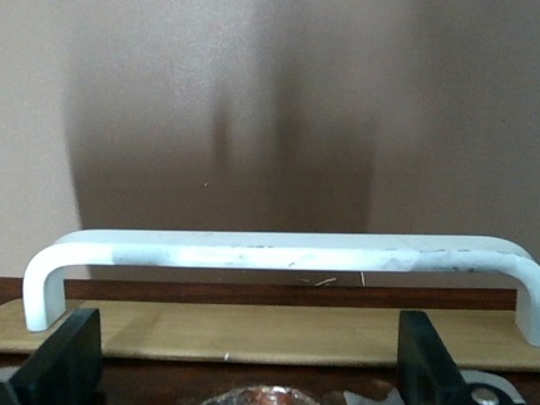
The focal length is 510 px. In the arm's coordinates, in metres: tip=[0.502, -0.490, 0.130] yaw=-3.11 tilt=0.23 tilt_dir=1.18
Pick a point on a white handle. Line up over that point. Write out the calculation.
White handle: pixel (279, 250)
Spot straight below the gripper: (251, 323)
Offset right in the image ≈ 0.010 m
Offset up in the image ≈ 0.028 m
Image right, in the arm's axes = (cos(yaw), sin(yaw)) = (cos(-3.11), sin(-3.11)) = (-1.000, -0.032)
Image up, in the arm's axes = (-sin(yaw), cos(yaw)) = (0.032, -1.000)
Move = offset right × image right + offset up × image up = 0.010 × (-1.000, -0.032) + 0.028 × (0.032, -1.000) = (-0.009, -0.028) m
Target = tip + move = (0.502, -0.490) + (-0.009, -0.028) = (0.493, -0.518) m
Distance to move = √((-0.009)² + (-0.028)²) = 0.029 m
Lined up before moving (within 0.02 m)? 0.029 ≥ 0.02, so no
